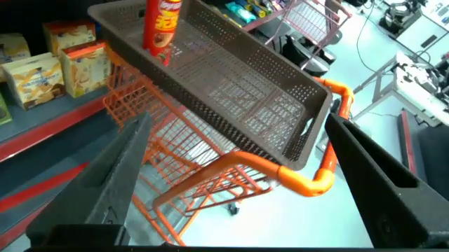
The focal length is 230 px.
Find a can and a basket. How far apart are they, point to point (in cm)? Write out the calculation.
Can: pixel (161, 28), depth ≈ 47.5 cm
Basket: pixel (238, 91), depth ≈ 61.6 cm
Offset across the image ≈ 20.1 cm
Depth offset = 61.6 − 47.5 = 14.1 cm
Distance = √(offset across the image² + depth offset²) = √(20.1² + 14.1²) = 24.6 cm
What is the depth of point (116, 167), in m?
0.08
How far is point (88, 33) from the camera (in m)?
0.71
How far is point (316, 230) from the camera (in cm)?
131.3
